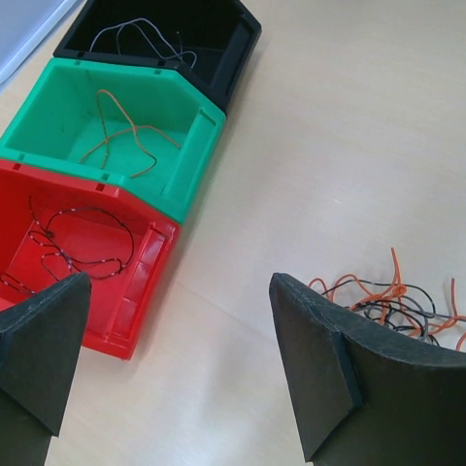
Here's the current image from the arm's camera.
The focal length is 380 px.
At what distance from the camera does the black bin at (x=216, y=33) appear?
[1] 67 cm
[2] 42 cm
[2]
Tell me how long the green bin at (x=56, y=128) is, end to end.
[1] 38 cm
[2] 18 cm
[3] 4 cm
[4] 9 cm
[2]
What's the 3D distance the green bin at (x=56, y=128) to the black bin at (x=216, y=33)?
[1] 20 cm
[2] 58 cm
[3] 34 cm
[1]
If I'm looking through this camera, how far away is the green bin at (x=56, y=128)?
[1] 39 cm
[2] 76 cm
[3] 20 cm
[1]
